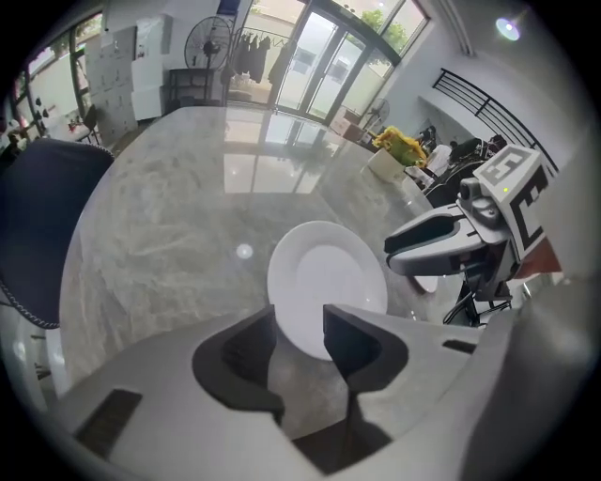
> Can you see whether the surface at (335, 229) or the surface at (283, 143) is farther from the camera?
The surface at (283, 143).
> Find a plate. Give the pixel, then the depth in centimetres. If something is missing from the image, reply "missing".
(327, 283), 14.9 cm
